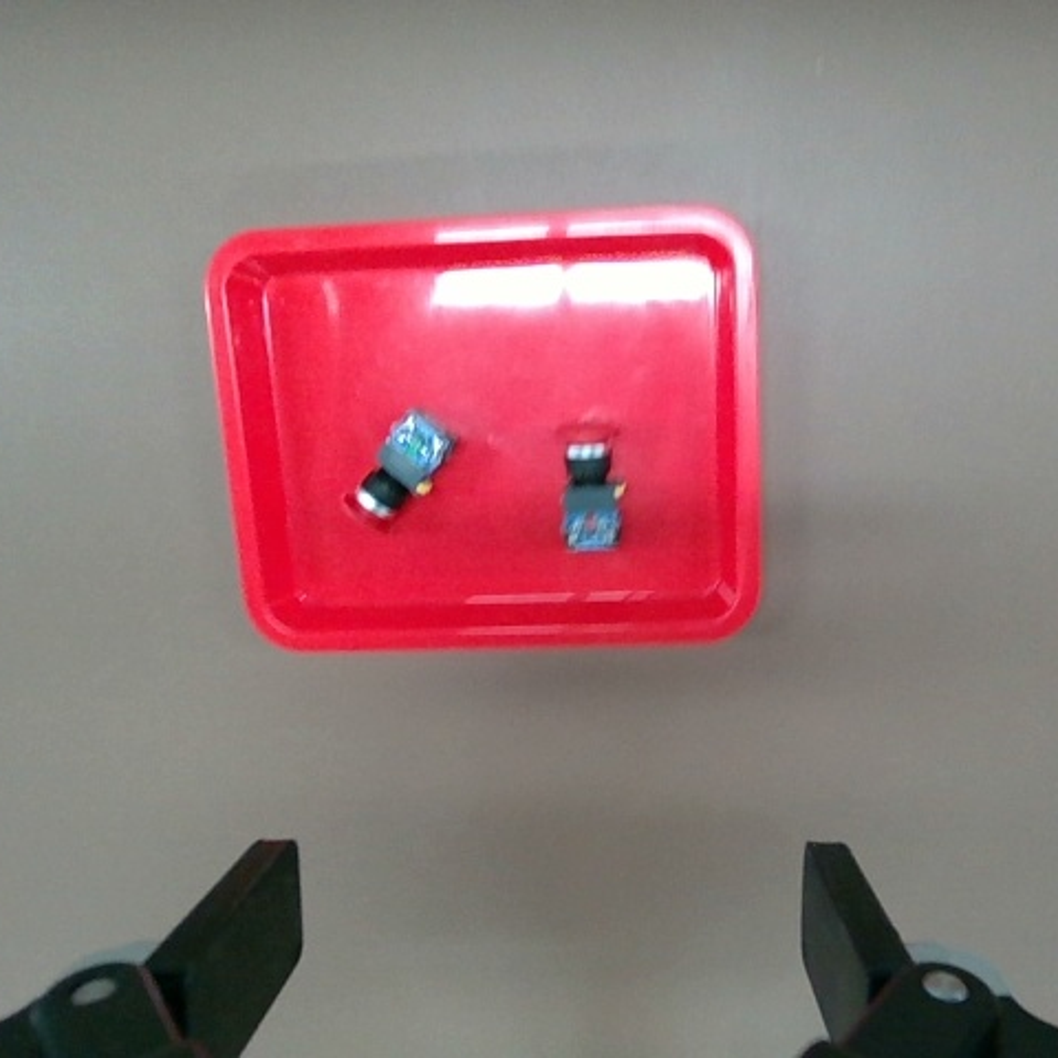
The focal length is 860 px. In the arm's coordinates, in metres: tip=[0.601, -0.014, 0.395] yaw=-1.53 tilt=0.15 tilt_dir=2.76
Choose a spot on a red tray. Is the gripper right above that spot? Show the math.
Red tray: at (521, 329)
Going straight down, the gripper lands at: (630, 495)
Error right in the image ≈ -0.067 m
Error up in the image ≈ 0.107 m
Image right, in the arm's axes = (cos(yaw), sin(yaw)) = (cos(-1.53), sin(-1.53)) = (0.041, -0.999)
Image up, in the arm's axes = (-sin(yaw), cos(yaw)) = (0.999, 0.041)
Move = error right · image right + error up · image up = -0.067 · (0.041, -0.999) + 0.107 · (0.999, 0.041) = (0.104, 0.071) m
Target = tip + move = (0.601, -0.014) + (0.104, 0.071) = (0.705, 0.057) m
Length of the move = √(0.104² + 0.071²) = 0.126 m
Lined up (within 0.02 m)? 0.126 ≥ 0.02, so no
